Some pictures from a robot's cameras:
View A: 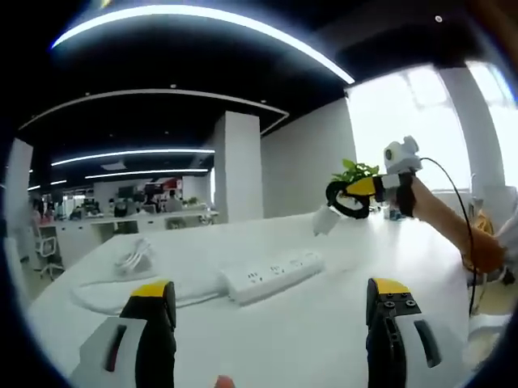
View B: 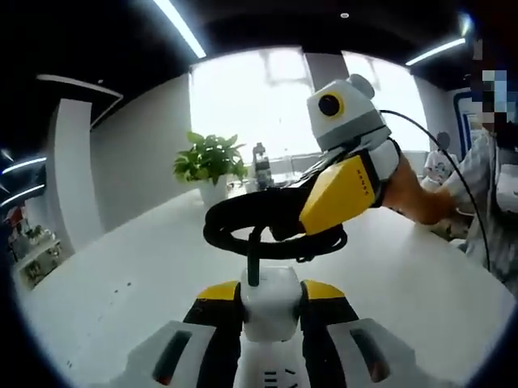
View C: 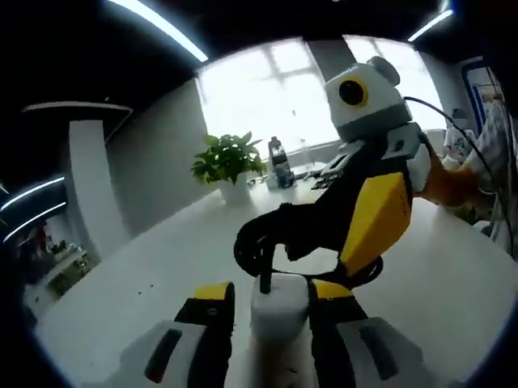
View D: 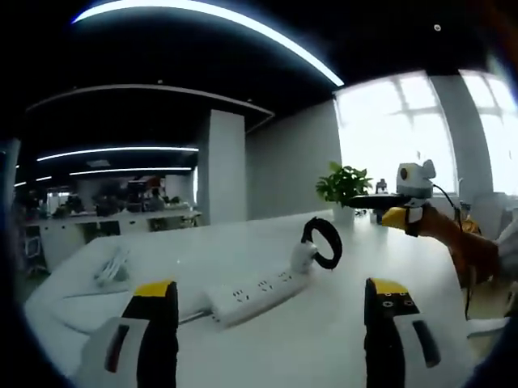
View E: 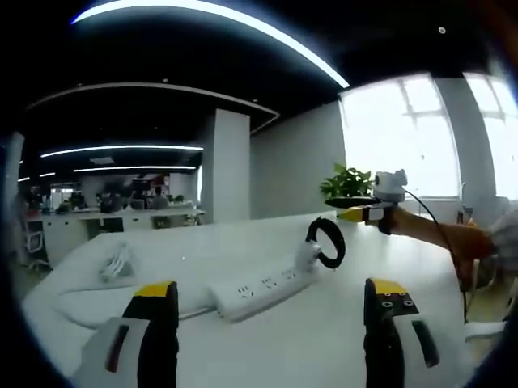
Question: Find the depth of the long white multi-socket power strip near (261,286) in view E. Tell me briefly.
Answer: 24 cm from the camera.

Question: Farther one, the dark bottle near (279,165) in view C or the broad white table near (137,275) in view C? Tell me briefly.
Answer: That's the dark bottle.

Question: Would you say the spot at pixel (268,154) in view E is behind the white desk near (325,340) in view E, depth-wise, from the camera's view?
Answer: yep

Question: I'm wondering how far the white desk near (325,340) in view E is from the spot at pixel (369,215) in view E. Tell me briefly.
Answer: Straight line: 26 cm.

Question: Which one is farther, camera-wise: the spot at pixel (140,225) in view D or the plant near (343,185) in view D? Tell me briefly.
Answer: The spot at pixel (140,225) in view D is the farther one.

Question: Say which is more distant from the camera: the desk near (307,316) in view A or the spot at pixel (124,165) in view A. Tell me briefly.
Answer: Looks like the spot at pixel (124,165) in view A.

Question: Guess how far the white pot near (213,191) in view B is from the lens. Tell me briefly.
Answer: Maybe 74 cm.

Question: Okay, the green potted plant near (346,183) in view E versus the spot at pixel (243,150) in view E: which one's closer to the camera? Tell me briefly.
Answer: The green potted plant near (346,183) in view E is nearer the lens.

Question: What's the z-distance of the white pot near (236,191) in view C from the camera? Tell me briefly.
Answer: The white pot near (236,191) in view C sits about 77 cm away.

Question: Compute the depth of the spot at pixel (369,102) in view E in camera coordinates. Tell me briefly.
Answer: The depth is 183 cm.

